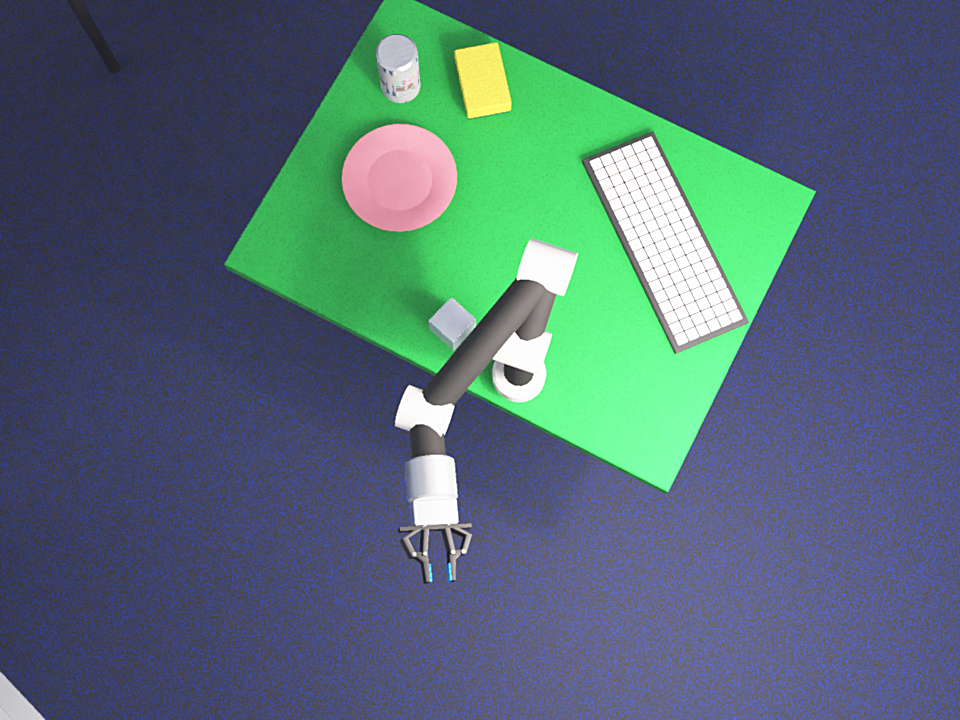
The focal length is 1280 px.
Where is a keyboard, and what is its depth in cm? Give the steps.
Pixel: (665, 243)
Endpoints: (616, 146), (712, 338)
Size in the image = √((712 − 616)² + (338 − 146)²) = 215 px
True size ≈ 35.7 cm
Distance = focal length × true size ÷ size in the image = 1280 × 35.7 ÷ 215 = 212.5 cm
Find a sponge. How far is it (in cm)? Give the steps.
Pixel: (482, 81)
Endpoints: (475, 46), (490, 115)
Size in the image = √((490 − 475)² + (115 − 46)²) = 71 px
True size ≈ 12.1 cm
Distance = focal length × true size ÷ size in the image = 1280 × 12.1 ÷ 71 = 218.1 cm
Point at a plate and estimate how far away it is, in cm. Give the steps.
Pixel: (399, 177)
Endpoints: (342, 177), (456, 177)
Size in the image = 456 − 342 = 114 px
True size ≈ 18.7 cm
Distance = focal length × true size ÷ size in the image = 1280 × 18.7 ÷ 114 = 210.0 cm
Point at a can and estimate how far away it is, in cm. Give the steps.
Pixel: (398, 68)
Endpoints: (378, 70), (418, 66)
Size in the image = √((418 − 378)² + (70 − 66)²) = 40 px
True size ≈ 6.4 cm
Distance = focal length × true size ÷ size in the image = 1280 × 6.4 ÷ 40 = 204.8 cm
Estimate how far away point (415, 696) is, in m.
2.610
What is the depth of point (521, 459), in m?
2.730
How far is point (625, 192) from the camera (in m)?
2.091
